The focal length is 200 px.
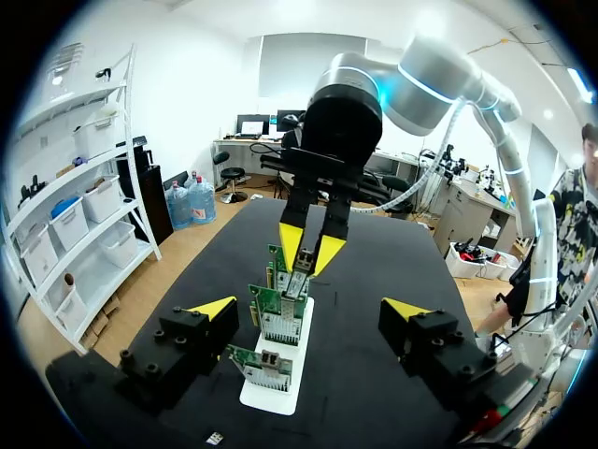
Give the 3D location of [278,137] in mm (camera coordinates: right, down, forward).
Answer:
(-420, -1306, 2602)

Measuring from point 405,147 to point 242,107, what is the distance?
8.799 feet

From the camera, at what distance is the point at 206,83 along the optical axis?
1.787m

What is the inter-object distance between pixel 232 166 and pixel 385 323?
11.129 feet

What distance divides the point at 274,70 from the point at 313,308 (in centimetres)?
340.3

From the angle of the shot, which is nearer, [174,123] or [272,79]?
[174,123]

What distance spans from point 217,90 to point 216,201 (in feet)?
5.326

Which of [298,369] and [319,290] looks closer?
[298,369]

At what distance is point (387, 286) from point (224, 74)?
3.209 meters

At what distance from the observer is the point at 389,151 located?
2.442m

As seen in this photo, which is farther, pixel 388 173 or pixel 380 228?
pixel 388 173

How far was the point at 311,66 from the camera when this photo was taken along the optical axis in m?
2.251

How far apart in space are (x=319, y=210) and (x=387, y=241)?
26.1 centimetres

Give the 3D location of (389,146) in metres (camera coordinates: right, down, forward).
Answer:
(1.184, -1.201, 2.523)

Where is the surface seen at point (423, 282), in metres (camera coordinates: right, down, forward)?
(0.292, 0.137, 0.422)

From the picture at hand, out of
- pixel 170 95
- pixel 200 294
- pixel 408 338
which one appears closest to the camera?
pixel 408 338

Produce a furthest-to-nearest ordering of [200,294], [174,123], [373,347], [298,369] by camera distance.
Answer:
1. [174,123]
2. [200,294]
3. [373,347]
4. [298,369]

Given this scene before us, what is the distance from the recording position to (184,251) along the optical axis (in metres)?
1.491

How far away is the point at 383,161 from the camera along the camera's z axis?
254.4cm

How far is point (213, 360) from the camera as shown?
66 millimetres

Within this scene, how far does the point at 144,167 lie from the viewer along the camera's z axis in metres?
1.265

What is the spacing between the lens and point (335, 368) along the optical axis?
0.253 meters

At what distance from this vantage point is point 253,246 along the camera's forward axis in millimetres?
497
